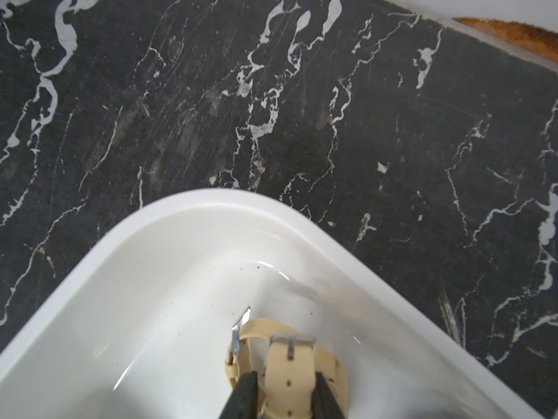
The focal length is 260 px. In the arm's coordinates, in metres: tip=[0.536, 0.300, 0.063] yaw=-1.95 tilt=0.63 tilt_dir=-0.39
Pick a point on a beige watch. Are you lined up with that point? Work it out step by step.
Beige watch: at (290, 344)
Going straight down, the gripper lands at: (286, 385)
Error right in the image ~ 0.001 m
Error up in the image ~ 0.017 m
Image right, in the arm's axes = (cos(yaw), sin(yaw)) = (cos(-1.95), sin(-1.95)) = (-0.370, -0.929)
Image up, in the arm's axes = (-sin(yaw), cos(yaw)) = (0.929, -0.370)
Move = error right * image right + error up * image up = 0.001 * (-0.370, -0.929) + 0.017 * (0.929, -0.370) = (0.015, -0.007) m
Goal = tip + move = (0.536, 0.300) + (0.015, -0.007) = (0.551, 0.293) m
Length of the move = sqrt(0.015**2 + (-0.007)**2) = 0.017 m
Lined up (within 0.02 m)? 0.017 < 0.02, so yes
